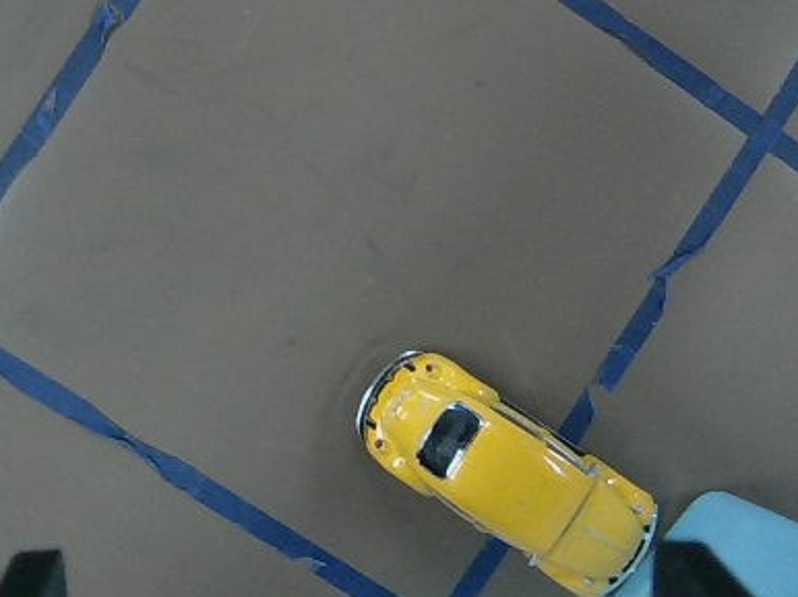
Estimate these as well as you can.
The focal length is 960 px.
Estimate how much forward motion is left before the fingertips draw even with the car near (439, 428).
0.183 m
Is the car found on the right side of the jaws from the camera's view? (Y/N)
Y
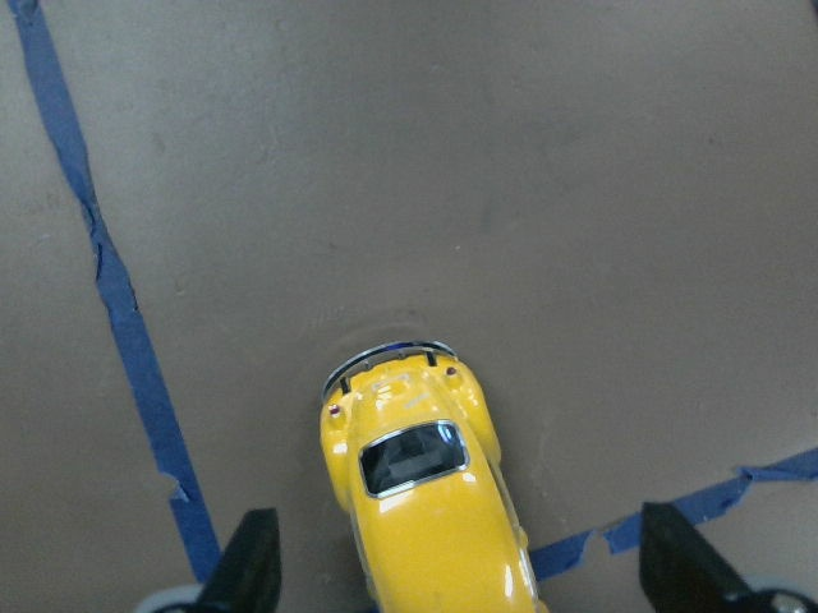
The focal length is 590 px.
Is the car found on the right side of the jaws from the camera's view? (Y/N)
N
